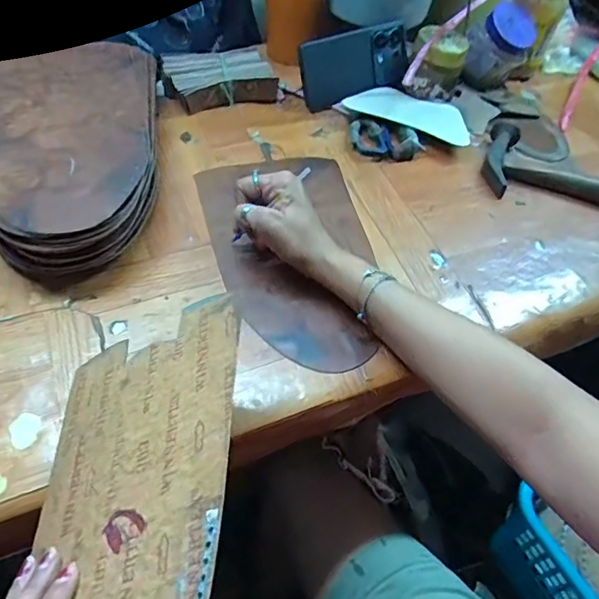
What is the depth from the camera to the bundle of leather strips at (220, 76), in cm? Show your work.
Edge pixels: (164, 90), (278, 78)
True size across the line of sight ≈ 14.8 cm
Size in pixels = sqrt((278 - 164)^2 + (90 - 78)^2) = 115 px
Focal length ≈ 500 px
Depth = focal length * true size / size in pixels = 500 * 14.8 / 115 = 64.3 cm
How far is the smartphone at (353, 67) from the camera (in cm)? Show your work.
Edge pixels: (301, 79), (407, 51)
True size across the line of sight ≈ 14.1 cm
Size in pixels = sqrt((407 - 301)^2 + (79 - 51)^2) = 110 px
Depth = focal length * true size / size in pixels = 500 * 14.1 / 110 = 64.1 cm
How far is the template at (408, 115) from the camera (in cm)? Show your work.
Edge pixels: (345, 98), (470, 141)
True size across the line of sight ≈ 16.6 cm
Size in pixels = sqrt((470 - 345)^2 + (141 - 98)^2) = 132 px
Depth = focal length * true size / size in pixels = 500 * 16.6 / 132 = 62.9 cm
